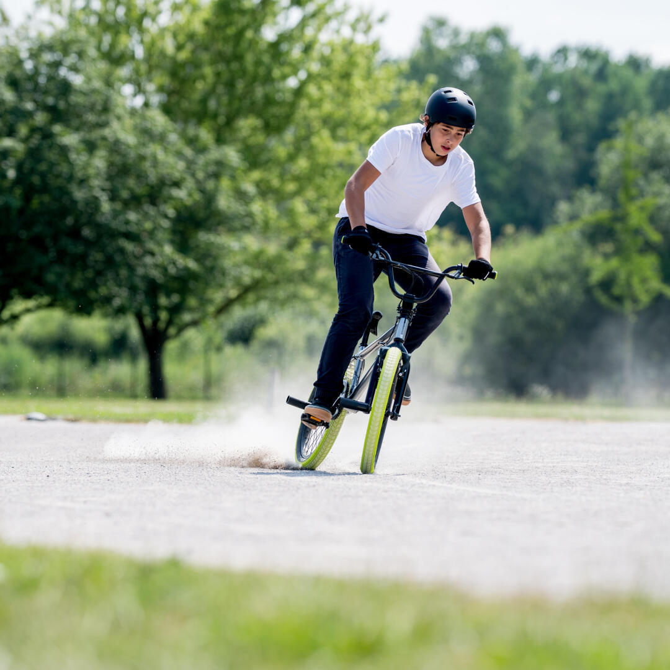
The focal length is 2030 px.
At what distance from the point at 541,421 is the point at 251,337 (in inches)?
1603

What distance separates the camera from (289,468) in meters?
13.4

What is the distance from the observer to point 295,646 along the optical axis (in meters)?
4.32

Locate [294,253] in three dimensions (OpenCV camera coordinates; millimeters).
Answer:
(-1199, -2407, 59844)

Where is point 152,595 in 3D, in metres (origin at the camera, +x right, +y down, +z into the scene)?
(-0.46, 0.66, 5.16)

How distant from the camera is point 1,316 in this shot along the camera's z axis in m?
48.5

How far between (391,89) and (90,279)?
19772 mm

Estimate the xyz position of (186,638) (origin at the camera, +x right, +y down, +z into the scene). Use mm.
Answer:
(-323, 658, 4402)

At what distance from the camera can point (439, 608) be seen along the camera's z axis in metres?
4.96

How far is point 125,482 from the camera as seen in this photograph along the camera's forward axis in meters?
10.6

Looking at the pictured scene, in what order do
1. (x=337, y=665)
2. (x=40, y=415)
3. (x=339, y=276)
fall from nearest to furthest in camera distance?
(x=337, y=665)
(x=339, y=276)
(x=40, y=415)

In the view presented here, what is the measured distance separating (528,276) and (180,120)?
81.8ft

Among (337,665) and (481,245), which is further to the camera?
(481,245)

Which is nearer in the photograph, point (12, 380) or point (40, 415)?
point (40, 415)

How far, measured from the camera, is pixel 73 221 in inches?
1785

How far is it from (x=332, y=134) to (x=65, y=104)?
561 inches

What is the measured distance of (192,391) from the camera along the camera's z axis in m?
57.5

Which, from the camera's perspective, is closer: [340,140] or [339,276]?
[339,276]

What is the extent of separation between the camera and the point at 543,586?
5.57 meters

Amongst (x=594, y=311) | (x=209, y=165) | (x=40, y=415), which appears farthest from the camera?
(x=594, y=311)

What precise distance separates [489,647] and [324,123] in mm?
55871

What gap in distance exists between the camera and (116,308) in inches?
1801

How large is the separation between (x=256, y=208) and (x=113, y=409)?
66.9 feet
